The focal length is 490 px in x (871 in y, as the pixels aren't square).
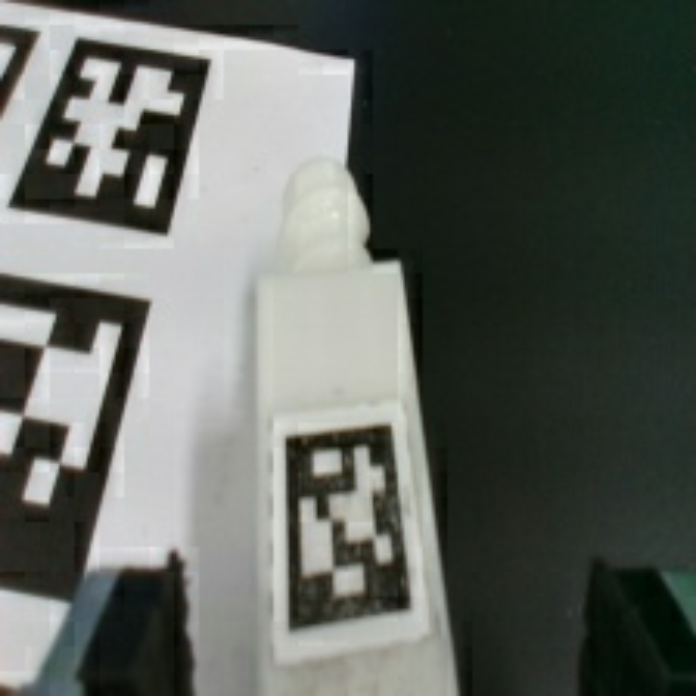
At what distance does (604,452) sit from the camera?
4.92 inches

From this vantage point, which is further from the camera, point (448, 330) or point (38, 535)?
point (448, 330)

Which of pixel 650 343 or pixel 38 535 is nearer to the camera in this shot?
pixel 38 535

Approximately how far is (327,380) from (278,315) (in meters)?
0.014

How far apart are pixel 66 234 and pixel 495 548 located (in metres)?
0.127

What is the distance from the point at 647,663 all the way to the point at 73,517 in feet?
0.374

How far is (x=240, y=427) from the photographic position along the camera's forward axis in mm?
122

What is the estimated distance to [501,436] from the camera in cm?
12.5

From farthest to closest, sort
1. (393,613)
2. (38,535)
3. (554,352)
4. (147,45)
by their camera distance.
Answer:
(147,45), (554,352), (38,535), (393,613)

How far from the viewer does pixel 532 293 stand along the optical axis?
142 mm

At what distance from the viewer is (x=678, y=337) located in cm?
13.9

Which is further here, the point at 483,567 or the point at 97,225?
the point at 97,225

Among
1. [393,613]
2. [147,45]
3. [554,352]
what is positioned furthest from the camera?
[147,45]

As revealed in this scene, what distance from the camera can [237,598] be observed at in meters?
0.107

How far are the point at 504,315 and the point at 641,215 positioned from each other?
0.054m

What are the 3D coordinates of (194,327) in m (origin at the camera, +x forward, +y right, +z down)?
(0.132, -0.043, -0.002)

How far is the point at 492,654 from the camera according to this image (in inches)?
4.18

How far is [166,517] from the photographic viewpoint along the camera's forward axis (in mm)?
113

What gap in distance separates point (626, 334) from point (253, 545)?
10.7 centimetres

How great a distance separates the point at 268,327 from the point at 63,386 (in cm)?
6.3

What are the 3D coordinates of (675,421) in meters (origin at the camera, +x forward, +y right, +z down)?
(0.129, 0.085, 0.012)

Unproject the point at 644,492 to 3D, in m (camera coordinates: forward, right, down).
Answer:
(0.122, 0.072, 0.021)

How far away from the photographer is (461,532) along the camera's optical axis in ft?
0.379
